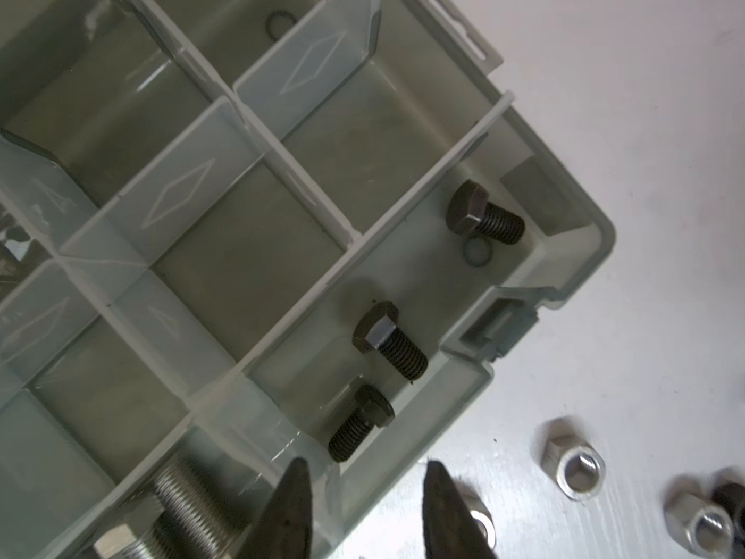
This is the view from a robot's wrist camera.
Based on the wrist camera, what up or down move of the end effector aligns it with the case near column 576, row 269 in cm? Estimate: 3.0 cm up.
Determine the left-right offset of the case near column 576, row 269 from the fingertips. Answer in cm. I'd say 7.8 cm right.
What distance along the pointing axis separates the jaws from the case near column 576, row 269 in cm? The case near column 576, row 269 is 5.8 cm ahead.
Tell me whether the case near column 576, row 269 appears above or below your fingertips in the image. The case near column 576, row 269 appears above the fingertips in the image.
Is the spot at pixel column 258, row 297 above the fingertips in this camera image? Yes.
